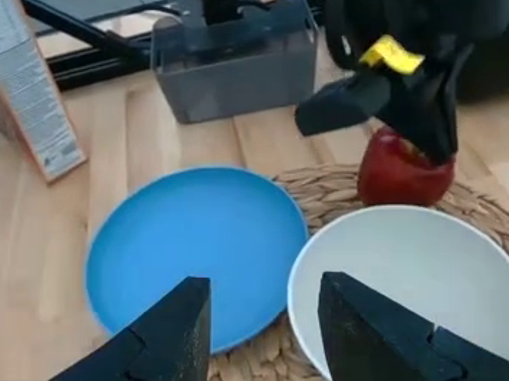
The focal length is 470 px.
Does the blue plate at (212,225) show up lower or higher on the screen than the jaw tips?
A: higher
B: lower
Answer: A: higher
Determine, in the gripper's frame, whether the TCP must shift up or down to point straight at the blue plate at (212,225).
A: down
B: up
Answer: A: down
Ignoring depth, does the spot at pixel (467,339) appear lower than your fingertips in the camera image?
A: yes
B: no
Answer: A: yes
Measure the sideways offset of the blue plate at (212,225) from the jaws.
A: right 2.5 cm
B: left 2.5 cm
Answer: B: left 2.5 cm
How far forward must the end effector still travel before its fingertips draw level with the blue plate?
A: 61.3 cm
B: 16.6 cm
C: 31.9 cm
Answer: C: 31.9 cm
